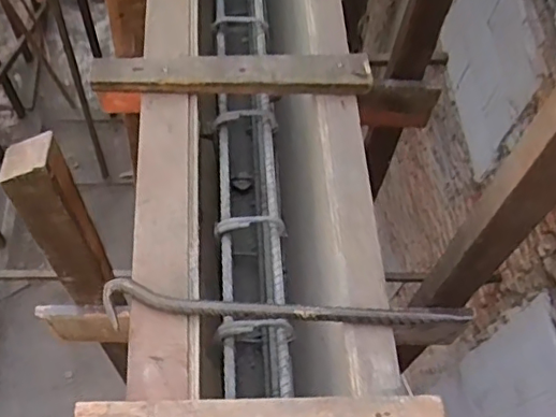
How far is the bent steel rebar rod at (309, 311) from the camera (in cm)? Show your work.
Endpoints: (103, 306), (468, 309)
Real size: about 38.2 cm
Size in pixels = sqrt((468 - 103)^2 + (309 - 306)^2) = 365 px
Focal length: about 600 px
Depth = focal length * real size / size in pixels = 600 * 38.2 / 365 = 62.8 cm
